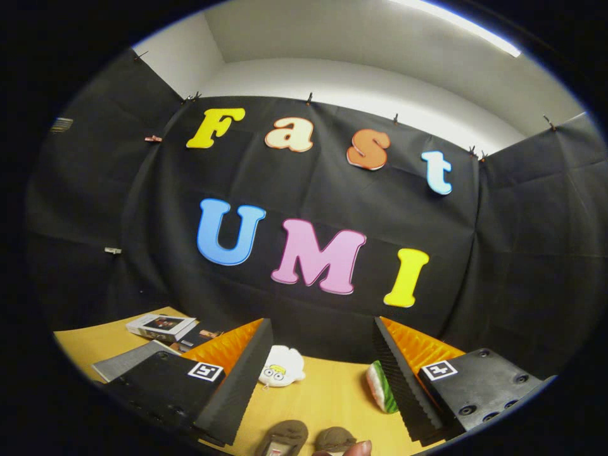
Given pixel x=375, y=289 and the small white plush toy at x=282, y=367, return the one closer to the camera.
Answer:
The small white plush toy at x=282, y=367, it seems.
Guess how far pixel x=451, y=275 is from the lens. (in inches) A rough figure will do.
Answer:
32 inches from the camera.
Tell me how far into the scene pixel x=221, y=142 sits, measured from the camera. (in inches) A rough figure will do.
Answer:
37 inches.
